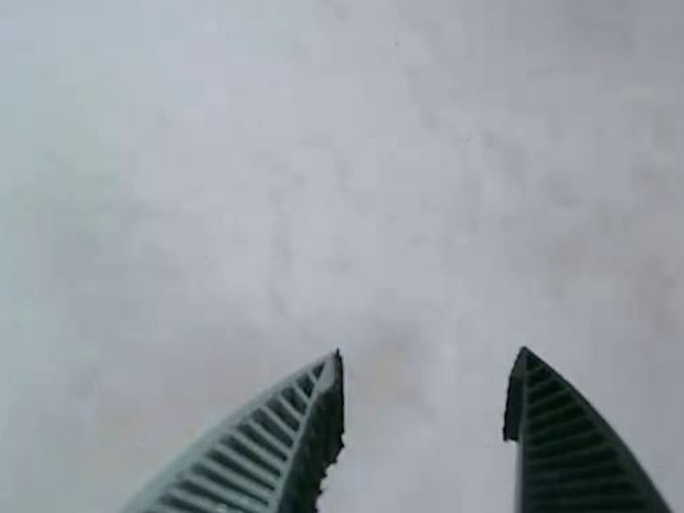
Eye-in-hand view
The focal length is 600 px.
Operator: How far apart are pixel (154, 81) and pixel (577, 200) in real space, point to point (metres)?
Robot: 0.137
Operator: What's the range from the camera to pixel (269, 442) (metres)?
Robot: 0.100
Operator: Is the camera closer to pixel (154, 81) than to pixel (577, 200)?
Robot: no
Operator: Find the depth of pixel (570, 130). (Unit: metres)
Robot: 0.164
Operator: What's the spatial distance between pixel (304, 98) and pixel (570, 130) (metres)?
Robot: 0.079
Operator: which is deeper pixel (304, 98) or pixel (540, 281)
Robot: pixel (304, 98)
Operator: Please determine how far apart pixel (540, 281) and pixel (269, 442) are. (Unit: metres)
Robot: 0.092
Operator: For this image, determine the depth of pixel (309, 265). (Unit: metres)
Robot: 0.178
